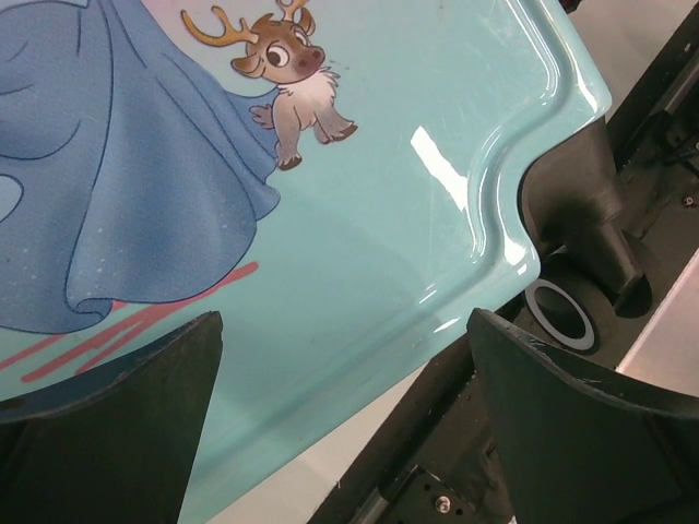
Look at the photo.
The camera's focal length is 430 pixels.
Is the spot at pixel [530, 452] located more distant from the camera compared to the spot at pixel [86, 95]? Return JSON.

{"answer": false}

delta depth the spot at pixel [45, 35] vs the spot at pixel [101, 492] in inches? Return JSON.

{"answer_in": 2.9}

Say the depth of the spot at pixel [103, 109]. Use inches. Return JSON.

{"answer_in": 6.0}

